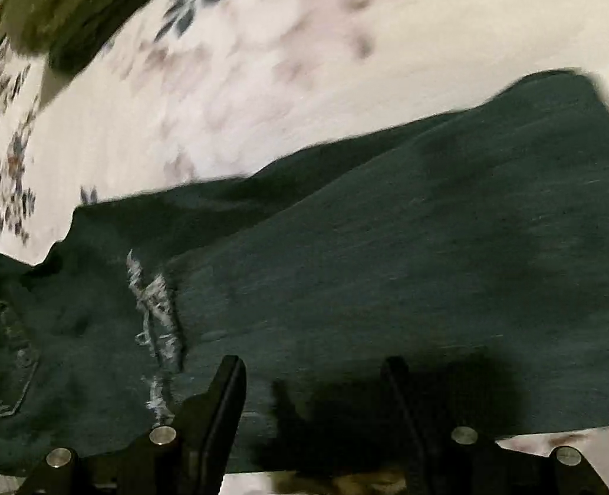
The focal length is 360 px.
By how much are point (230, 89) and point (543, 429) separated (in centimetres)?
24.5

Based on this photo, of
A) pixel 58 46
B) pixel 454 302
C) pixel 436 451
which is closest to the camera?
pixel 436 451

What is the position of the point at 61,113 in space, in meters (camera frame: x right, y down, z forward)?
(-0.274, -0.157, 0.327)

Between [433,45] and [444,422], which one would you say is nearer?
[444,422]

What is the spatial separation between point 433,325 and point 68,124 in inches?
15.22

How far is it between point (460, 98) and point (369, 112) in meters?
0.048

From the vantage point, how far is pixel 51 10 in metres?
0.300

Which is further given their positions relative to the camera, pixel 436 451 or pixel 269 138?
pixel 269 138

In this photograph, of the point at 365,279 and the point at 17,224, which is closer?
the point at 365,279

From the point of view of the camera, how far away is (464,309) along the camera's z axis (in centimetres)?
12.5

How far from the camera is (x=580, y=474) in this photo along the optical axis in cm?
5.1

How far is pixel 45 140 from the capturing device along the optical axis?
341mm

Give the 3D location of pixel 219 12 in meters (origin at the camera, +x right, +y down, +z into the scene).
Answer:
(-0.064, -0.178, 0.228)

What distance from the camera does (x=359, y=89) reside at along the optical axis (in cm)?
18.1

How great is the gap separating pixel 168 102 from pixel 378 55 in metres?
0.154

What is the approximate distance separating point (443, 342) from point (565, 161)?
0.281 feet

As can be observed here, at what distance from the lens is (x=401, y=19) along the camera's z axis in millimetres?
171

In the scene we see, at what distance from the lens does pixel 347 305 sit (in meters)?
0.148

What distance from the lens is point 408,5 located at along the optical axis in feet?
0.556

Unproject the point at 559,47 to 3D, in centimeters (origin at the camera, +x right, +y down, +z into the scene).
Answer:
(13.4, -11.0, 13.7)

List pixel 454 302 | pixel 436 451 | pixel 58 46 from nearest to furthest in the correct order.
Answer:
pixel 436 451 → pixel 454 302 → pixel 58 46

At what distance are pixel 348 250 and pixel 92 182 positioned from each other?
25.2cm

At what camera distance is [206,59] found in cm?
22.8
